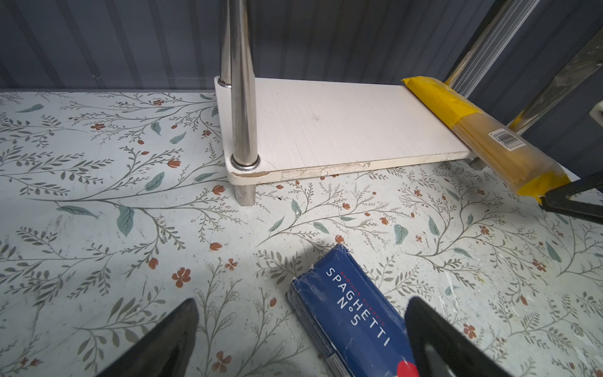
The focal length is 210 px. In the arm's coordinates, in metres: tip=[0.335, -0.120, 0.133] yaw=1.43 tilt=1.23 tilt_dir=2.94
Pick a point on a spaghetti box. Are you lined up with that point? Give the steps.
Spaghetti box: pixel (355, 326)
Going straight down, the gripper lands at: (277, 355)
Error right in the image ≈ 0.057 m
Error up in the image ≈ 0.012 m
Image right, in the arm's axes = (cos(yaw), sin(yaw)) = (cos(1.43), sin(1.43)) = (0.140, 0.990)
Image up, in the arm's axes = (-sin(yaw), cos(yaw)) = (-0.990, 0.140)
Move = error right × image right + error up × image up = 0.057 × (0.140, 0.990) + 0.012 × (-0.990, 0.140) = (-0.004, 0.058) m
Goal = tip + move = (0.335, -0.120) + (-0.004, 0.058) = (0.331, -0.062) m
Distance to move = √((-0.004)² + 0.058²) = 0.058 m
Lined up (within 0.02 m)? 0.058 ≥ 0.02, so no
